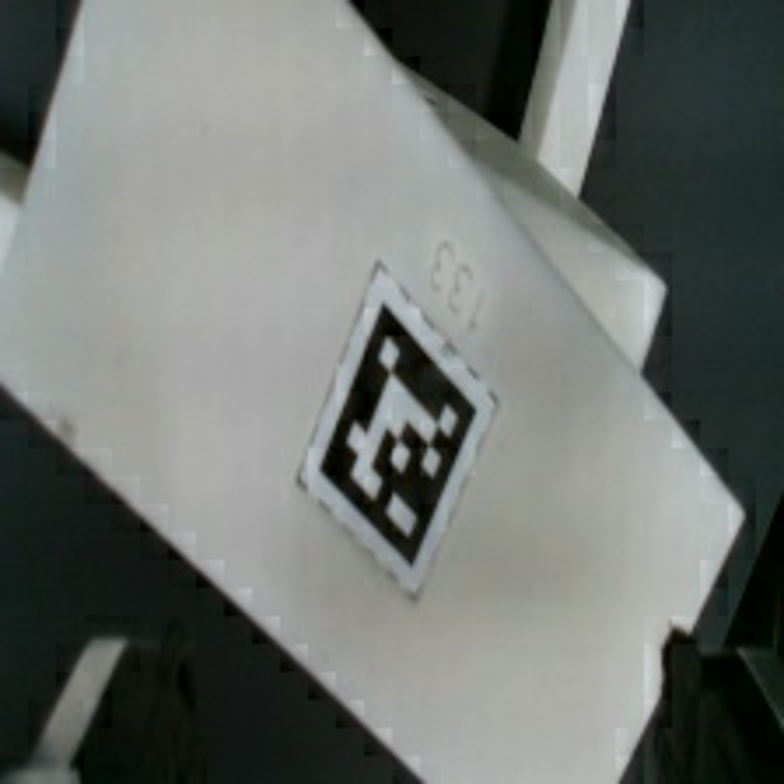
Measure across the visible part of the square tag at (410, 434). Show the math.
True size: about 2.6 cm
Edges: (328, 403), (475, 459)
Size in the image = sqrt((475 - 328)^2 + (459 - 403)^2) = 157 px
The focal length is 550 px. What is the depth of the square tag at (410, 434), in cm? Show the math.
Depth = focal length * true size / size in the image = 550 * 2.6 / 157 = 9.1 cm
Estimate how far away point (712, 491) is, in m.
0.102
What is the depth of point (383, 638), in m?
0.100
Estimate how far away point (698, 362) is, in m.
0.281
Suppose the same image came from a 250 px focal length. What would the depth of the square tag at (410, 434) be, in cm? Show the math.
Depth = focal length * true size / size in the image = 250 * 2.6 / 157 = 4.1 cm
